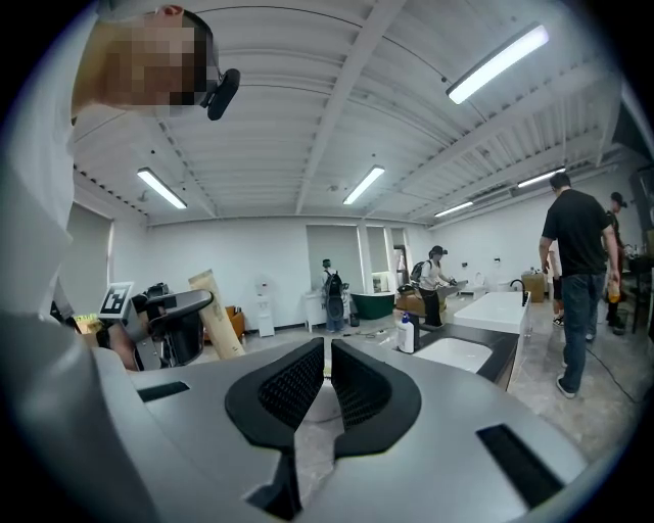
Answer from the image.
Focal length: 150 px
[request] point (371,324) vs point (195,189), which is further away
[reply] point (371,324)
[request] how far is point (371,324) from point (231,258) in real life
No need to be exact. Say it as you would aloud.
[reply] three hundred forty-two centimetres
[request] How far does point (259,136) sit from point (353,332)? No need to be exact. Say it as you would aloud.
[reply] three hundred forty-six centimetres
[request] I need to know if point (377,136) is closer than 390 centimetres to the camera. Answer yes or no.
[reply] yes
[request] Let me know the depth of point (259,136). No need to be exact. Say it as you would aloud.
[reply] one hundred forty-seven centimetres
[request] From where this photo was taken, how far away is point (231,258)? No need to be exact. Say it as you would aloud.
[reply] three hundred fifteen centimetres
